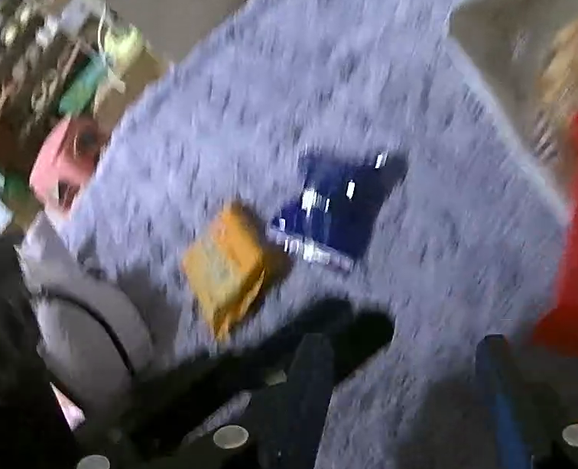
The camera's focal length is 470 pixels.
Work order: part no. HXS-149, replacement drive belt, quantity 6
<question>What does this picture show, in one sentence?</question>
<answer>A blurry close view from a gripper shows two small wrapped packets, one dark blue and one orange-yellow, on a speckled grey surface.</answer>
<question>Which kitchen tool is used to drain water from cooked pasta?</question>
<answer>A colander</answer>
<question>quick q: the dark blue packet at pixel column 338, row 198 under 7 inches from the cam?</question>
<answer>Nope.</answer>
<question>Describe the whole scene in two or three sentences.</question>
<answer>A small dark blue packet and a small orange-yellow packet lie near each other on a speckled grey-blue surface. Dark gripper parts reach in from the lower left and bottom edge. Blurry objects sit around the edges, including something pink on the left and something red on the right.</answer>
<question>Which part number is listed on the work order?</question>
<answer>HXS-149</answer>
<question>Is it the point at column 103, row 98 or the orange snack packet at pixel column 230, row 267 that's farther from the camera? Answer in a sentence.</question>
<answer>The point at column 103, row 98 is further away.</answer>
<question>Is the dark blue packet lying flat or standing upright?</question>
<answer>The dark blue packet is lying flat on the surface.</answer>
